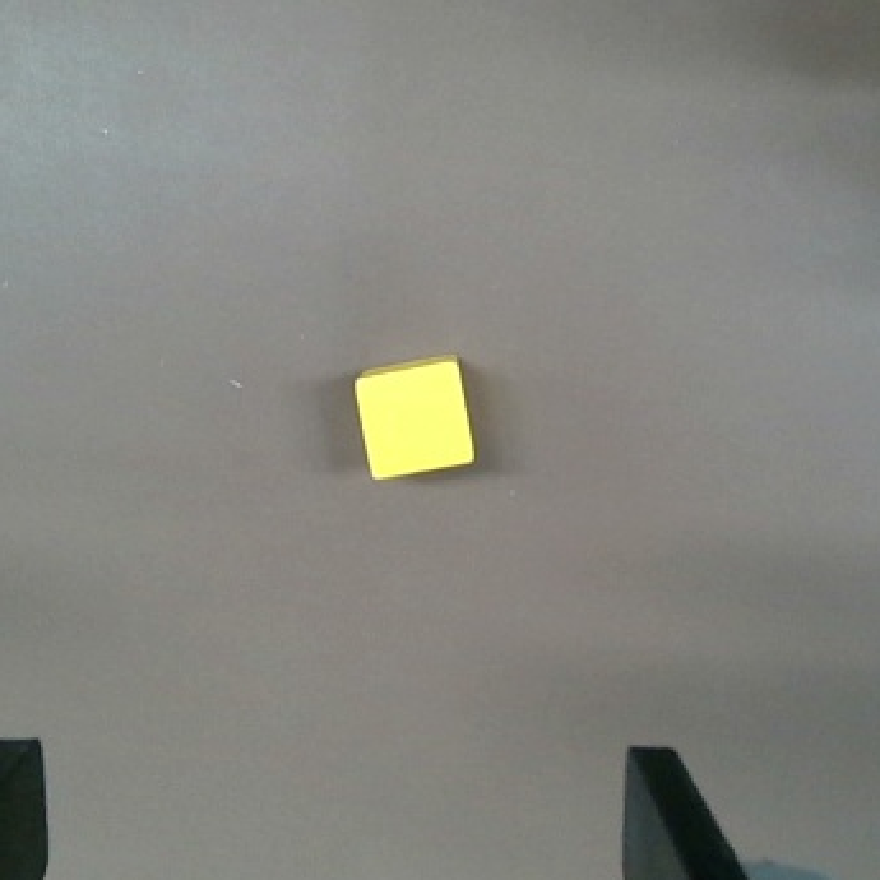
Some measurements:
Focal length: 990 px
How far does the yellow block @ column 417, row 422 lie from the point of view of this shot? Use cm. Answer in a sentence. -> The yellow block @ column 417, row 422 is at a depth of 46.6cm.
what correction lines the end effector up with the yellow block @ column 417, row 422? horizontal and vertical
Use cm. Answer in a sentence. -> Centering the claw on the yellow block @ column 417, row 422 means moving it 1.7cm right and 2.0cm up.
